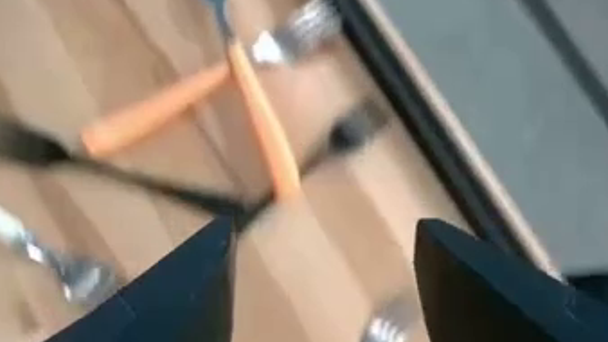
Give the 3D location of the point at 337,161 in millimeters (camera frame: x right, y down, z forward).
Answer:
(23, -7, 409)

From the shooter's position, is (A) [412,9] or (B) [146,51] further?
(A) [412,9]

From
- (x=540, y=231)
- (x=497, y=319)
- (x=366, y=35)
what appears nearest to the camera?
(x=497, y=319)

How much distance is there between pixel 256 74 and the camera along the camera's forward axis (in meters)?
0.41

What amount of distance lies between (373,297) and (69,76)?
0.803ft

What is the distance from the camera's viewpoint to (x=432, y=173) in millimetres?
427

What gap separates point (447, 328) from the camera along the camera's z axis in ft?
0.31

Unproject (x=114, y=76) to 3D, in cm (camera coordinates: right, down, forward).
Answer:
(-12.6, -6.3, 38.4)

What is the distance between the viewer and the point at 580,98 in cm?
160.6

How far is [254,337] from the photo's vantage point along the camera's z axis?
361mm

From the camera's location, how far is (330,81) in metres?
0.43

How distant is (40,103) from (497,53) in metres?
1.41

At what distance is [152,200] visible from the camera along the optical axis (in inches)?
14.48

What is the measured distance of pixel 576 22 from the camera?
5.517 ft

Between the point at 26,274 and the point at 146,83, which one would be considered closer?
the point at 26,274

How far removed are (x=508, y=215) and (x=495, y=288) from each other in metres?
0.36

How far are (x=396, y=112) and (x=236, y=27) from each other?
131 mm

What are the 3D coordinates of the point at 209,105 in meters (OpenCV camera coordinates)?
(-0.064, -0.044, 0.394)

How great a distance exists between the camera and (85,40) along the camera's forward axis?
0.39 metres

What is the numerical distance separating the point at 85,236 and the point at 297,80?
0.18 metres

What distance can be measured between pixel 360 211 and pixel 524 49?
1366mm

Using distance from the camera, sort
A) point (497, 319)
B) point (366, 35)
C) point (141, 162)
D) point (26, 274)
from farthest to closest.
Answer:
point (366, 35)
point (141, 162)
point (26, 274)
point (497, 319)

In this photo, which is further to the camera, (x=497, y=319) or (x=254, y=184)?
(x=254, y=184)
